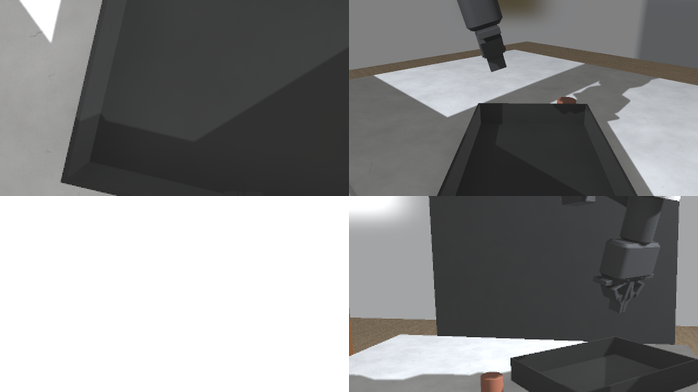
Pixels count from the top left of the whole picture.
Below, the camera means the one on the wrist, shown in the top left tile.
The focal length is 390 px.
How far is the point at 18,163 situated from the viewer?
29.8cm

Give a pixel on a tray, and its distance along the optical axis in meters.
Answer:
(279, 82), 0.255 meters

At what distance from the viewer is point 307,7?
0.244 m

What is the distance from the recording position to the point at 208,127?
0.879ft

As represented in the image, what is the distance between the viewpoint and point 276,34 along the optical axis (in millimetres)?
251

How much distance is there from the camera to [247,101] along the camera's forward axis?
0.261 m

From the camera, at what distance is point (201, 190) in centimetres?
27.0

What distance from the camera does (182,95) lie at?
0.879 feet
